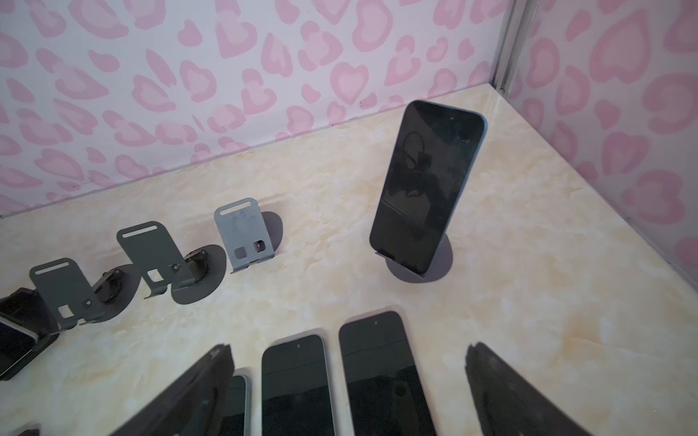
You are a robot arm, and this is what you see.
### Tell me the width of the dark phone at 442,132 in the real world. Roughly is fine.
about 7 centimeters

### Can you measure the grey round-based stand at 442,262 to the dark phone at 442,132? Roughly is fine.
about 15 centimeters

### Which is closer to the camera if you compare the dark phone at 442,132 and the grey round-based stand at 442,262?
the dark phone

